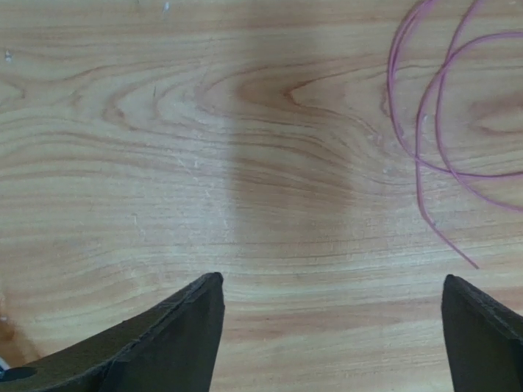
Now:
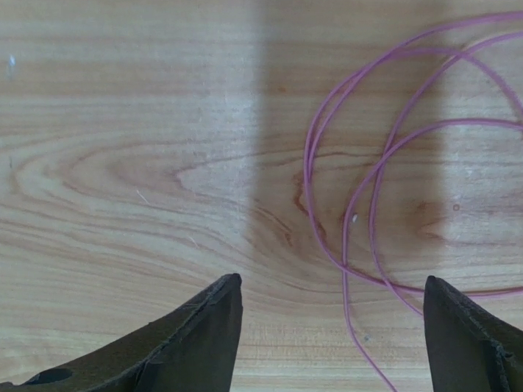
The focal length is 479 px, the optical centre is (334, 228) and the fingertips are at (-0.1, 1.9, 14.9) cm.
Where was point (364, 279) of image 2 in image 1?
[433, 170]
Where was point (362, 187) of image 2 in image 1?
[430, 92]
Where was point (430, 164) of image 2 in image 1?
[479, 70]
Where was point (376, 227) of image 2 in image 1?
[441, 125]
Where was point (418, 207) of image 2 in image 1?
[471, 105]
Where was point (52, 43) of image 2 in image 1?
out of view
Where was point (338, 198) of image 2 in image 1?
[412, 103]
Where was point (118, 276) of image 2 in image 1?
[235, 187]
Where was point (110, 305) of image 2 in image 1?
[226, 216]
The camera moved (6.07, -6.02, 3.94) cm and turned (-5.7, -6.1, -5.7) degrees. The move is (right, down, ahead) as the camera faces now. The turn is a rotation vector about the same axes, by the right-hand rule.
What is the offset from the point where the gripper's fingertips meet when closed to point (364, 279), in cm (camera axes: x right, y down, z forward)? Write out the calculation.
Match in image 1: (433, 170)
Lens distortion: small
Corrected for the turn = (433, 170) rotated by (5.7, 6.1, 5.7) degrees = (498, 132)
Shift in y = 132 - 279 = -147 px
Pixels from centre = 132 - 228 = -96 px
Depth = (focal length · move down - pixels from centre · move ahead) / shift = (479 · (-6.02) - (-96) · 3.94) / (-147) = (-2883.58 - (-378.24)) / (-147) = -2505.34 / (-147) = 17.0 cm
Right of the camera = (x - centre x) · depth / focal length = (364 - 334) · 17.0 / 479 = 1.1 cm
Down from the camera = (y - centre y) · depth / focal length = (279 - 228) · 17.0 / 479 = 1.8 cm
From the fingertips = (right, down, depth) - fingertips = (1.1, 1.8, 17.0) - (-0.1, 1.9, 14.9) = (1.2, -0.1, 2.1) cm
Is that point where the fingertips would close? maybe
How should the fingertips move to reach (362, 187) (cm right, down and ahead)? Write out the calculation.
Match in image 1: (430, 92)
Lens distortion: small
Corrected for the turn = (430, 92) rotated by (5.7, 6.1, 5.7) degrees = (505, 48)
Shift in x = 505 - 362 = 143 px
Pixels from centre = 505 - 334 = 171 px
Depth = (focal length · move right - pixels from centre · move ahead) / shift = (479 · 6.07 - 171 · 3.94) / 143 = (2907.53 - 673.74) / 143 = 2233.79 / 143 = 15.6 cm
Right of the camera = (x - centre x) · depth / focal length = (362 - 334) · 15.6 / 479 = 0.9 cm
Down from the camera = (y - centre y) · depth / focal length = (187 - 228) · 15.6 / 479 = -1.3 cm
From the fingertips = (right, down, depth) - fingertips = (0.9, -1.3, 15.6) - (-0.1, 1.9, 14.9) = (1.0, -3.2, 0.7) cm
Is that point where the fingertips would close? no
